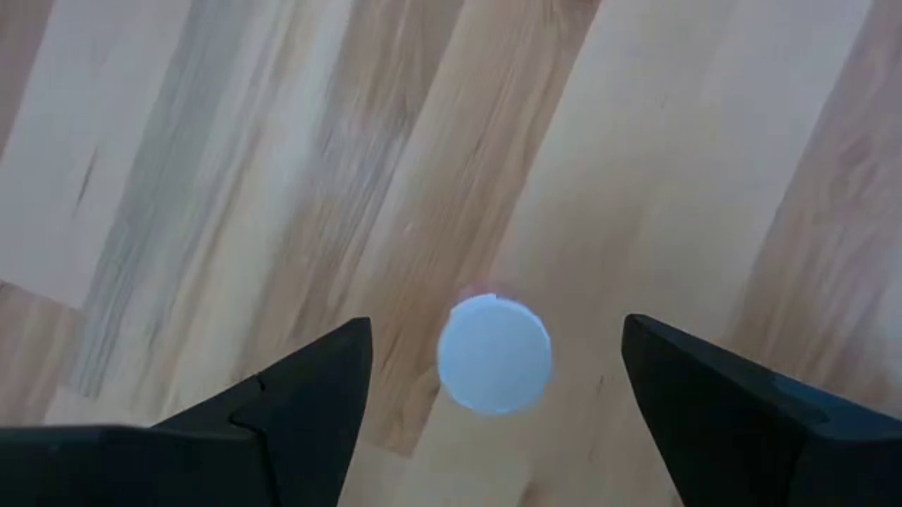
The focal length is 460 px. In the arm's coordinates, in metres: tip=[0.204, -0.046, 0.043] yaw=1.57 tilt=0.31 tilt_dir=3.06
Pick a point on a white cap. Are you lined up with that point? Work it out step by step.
White cap: pixel (495, 359)
Spot straight below the gripper: (497, 335)
Offset right in the picture ≈ 0.000 m
Offset up in the picture ≈ -0.006 m
Picture right, in the arm's axes = (cos(yaw), sin(yaw)) = (cos(1.57), sin(1.57)) = (0.001, 1.000)
Picture up, in the arm's axes = (-sin(yaw), cos(yaw)) = (-1.000, 0.001)
Move = offset right × picture right + offset up × picture up = 0.000 × (0.001, 1.000) + (-0.006) × (-1.000, 0.001) = (0.006, 0.000) m
Target = tip + move = (0.204, -0.046) + (0.006, 0.000) = (0.210, -0.046) m
Length of the move = √(0.006² + 0.000²) = 0.006 m
Lined up (within 0.02 m)? 0.006 < 0.02, so yes
